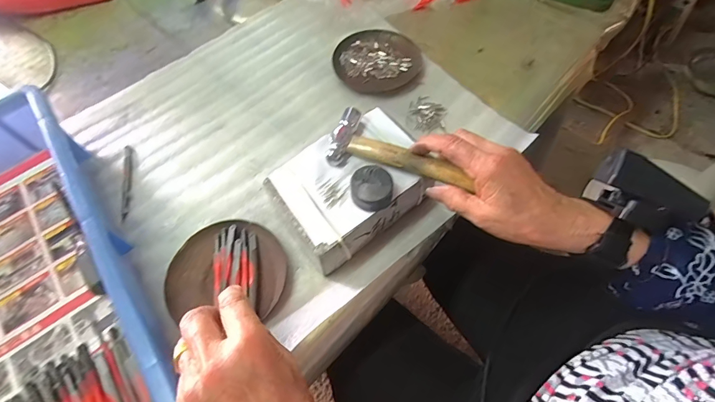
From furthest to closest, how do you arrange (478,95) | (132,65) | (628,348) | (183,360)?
1. (132,65)
2. (478,95)
3. (628,348)
4. (183,360)

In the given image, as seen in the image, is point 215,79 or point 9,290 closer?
point 9,290

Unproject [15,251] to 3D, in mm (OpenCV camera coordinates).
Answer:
(-363, 53, 396)

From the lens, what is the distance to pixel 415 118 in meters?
0.463

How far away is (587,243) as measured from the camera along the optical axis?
11.28 inches

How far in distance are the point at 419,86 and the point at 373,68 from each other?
67 mm

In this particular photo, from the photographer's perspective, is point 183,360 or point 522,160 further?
point 522,160

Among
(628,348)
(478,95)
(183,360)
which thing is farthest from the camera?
(478,95)

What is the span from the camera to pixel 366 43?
1.702 feet

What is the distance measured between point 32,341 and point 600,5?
2.728 ft

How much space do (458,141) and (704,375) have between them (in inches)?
8.57

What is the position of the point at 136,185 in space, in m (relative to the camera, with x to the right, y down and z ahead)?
(-0.255, -0.018, 0.429)

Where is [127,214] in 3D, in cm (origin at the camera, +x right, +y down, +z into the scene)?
(-25.3, 1.5, 41.0)

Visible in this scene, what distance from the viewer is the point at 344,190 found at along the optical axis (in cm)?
34.8

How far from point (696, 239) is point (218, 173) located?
0.447m

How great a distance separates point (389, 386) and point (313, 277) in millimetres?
161

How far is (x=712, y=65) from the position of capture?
1.153 m

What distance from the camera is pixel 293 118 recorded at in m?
0.470

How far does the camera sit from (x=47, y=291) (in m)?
0.371

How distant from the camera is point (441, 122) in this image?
457 mm

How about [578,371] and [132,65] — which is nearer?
[578,371]

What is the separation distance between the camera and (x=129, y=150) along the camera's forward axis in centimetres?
45.5

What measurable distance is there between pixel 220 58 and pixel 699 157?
129.8 cm
